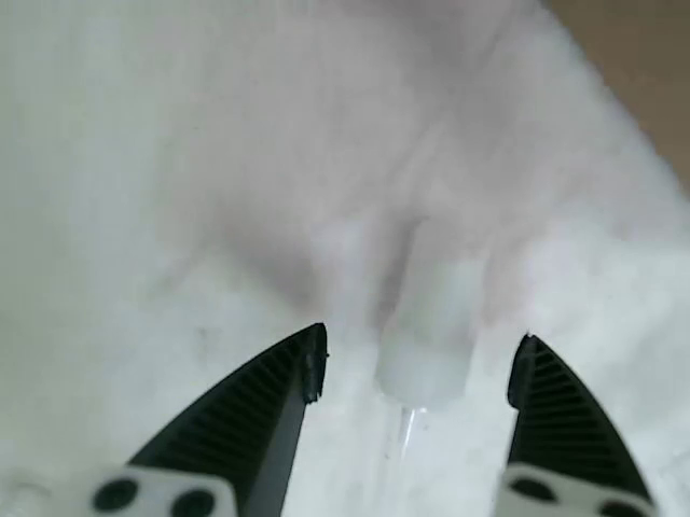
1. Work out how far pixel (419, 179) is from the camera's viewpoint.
About 0.118 m.
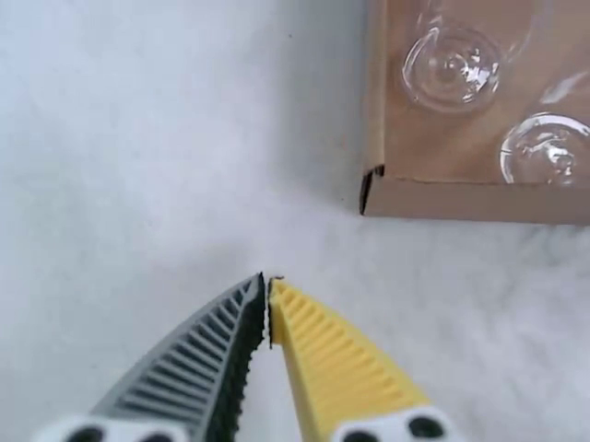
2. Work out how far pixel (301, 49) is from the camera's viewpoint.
About 0.179 m.
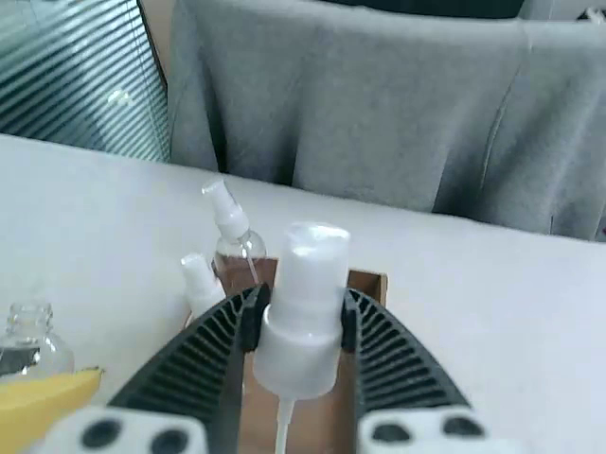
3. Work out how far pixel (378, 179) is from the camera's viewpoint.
About 0.568 m.
